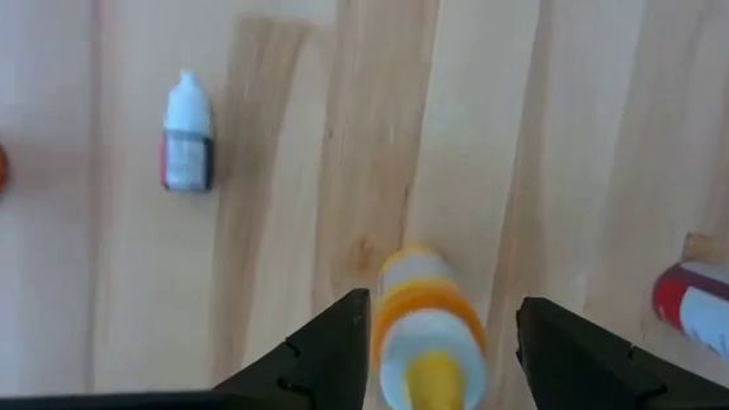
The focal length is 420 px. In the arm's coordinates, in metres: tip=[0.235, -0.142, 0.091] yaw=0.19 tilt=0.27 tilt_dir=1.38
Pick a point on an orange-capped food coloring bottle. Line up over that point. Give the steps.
Orange-capped food coloring bottle: pixel (446, 338)
Where the gripper would land: (423, 272)
Error right in the image ~ -0.002 m
Error up in the image ~ -0.006 m
Image right, in the arm's axes = (cos(yaw), sin(yaw)) = (cos(0.19), sin(0.19)) = (0.982, 0.189)
Image up, in the arm's axes = (-sin(yaw), cos(yaw)) = (-0.189, 0.982)
Move = error right * image right + error up * image up = -0.002 * (0.982, 0.189) + (-0.006) * (-0.189, 0.982) = (-0.001, -0.006) m
New position = tip + move = (0.235, -0.142) + (-0.001, -0.006) = (0.234, -0.148) m
Length of the move = sqrt((-0.001)**2 + (-0.006)**2) = 0.006 m
Already lined up (within 0.02 m)? 0.006 < 0.02, so yes
